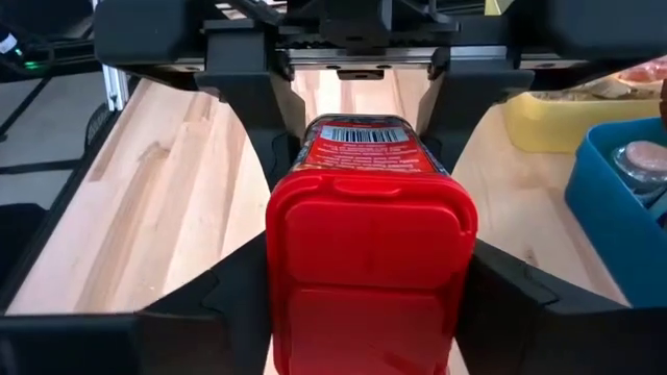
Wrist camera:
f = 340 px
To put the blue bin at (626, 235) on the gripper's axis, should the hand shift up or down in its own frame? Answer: It's down in the gripper's frame.
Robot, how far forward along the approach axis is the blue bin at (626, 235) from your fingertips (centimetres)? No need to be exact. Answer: About 11 cm, forward only.
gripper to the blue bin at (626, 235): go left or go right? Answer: Right, judging by the image.
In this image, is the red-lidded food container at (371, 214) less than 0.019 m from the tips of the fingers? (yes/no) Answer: No.
